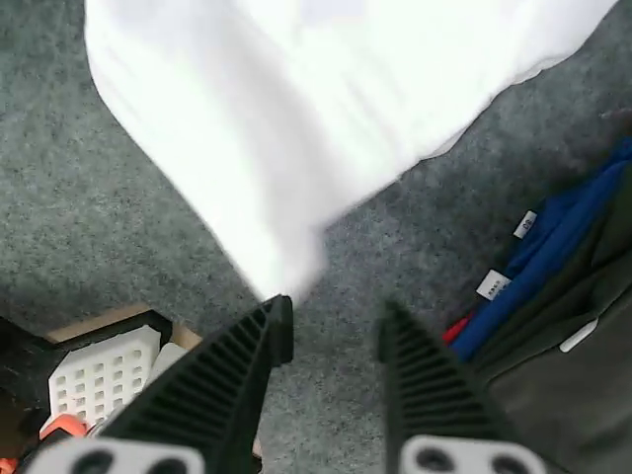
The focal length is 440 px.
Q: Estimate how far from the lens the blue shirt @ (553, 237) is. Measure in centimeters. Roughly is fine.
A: 20 cm
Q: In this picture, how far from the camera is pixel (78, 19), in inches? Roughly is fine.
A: 7 in
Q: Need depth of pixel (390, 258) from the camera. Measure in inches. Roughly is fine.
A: 9 in
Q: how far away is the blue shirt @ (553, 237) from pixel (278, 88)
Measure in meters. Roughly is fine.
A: 0.14 m
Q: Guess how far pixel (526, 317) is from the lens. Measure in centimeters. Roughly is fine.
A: 20 cm
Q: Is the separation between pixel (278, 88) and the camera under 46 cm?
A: yes
